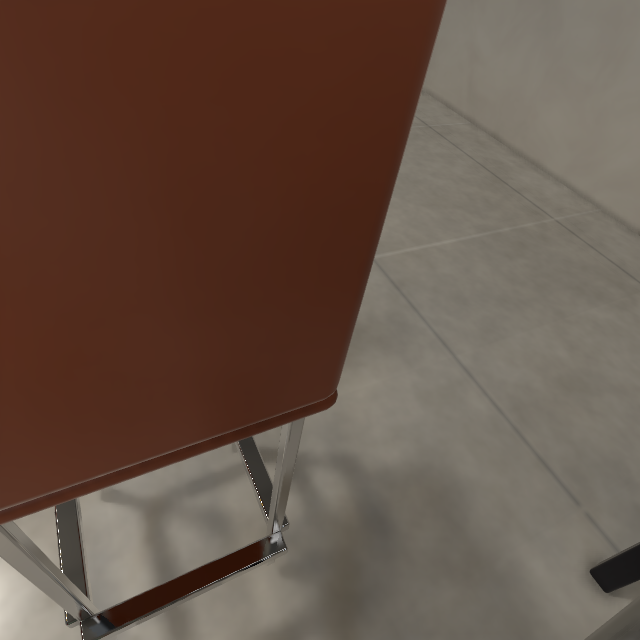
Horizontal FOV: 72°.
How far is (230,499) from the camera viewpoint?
1.157m

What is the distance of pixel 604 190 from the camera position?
2562 millimetres

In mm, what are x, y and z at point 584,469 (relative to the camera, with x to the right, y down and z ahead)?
(817, 462, 1366)

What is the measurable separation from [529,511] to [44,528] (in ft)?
4.136

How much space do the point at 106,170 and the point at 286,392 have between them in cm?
27.2

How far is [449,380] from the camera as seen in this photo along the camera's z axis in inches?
60.63

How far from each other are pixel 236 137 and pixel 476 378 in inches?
58.72

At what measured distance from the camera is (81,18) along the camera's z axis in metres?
0.169

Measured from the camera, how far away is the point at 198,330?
1.041 feet

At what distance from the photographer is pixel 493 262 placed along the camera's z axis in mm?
2077

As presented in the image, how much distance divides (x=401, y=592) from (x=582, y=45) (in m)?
2.912

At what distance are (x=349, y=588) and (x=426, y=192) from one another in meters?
2.018

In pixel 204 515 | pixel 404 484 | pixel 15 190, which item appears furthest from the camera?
pixel 404 484

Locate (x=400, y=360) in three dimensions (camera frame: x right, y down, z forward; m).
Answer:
(0.286, 0.144, 1.573)

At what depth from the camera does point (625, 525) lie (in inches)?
49.51

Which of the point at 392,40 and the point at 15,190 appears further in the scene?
the point at 392,40

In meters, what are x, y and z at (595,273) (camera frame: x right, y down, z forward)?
(1.326, -0.224, 2.130)

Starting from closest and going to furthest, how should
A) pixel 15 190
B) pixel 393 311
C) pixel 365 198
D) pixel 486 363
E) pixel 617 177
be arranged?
pixel 15 190
pixel 365 198
pixel 486 363
pixel 393 311
pixel 617 177

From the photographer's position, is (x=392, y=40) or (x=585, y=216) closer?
(x=392, y=40)

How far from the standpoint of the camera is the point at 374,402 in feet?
4.700

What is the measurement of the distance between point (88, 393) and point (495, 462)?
1.298m

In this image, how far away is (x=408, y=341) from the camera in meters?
1.644

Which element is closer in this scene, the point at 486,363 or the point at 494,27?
the point at 486,363
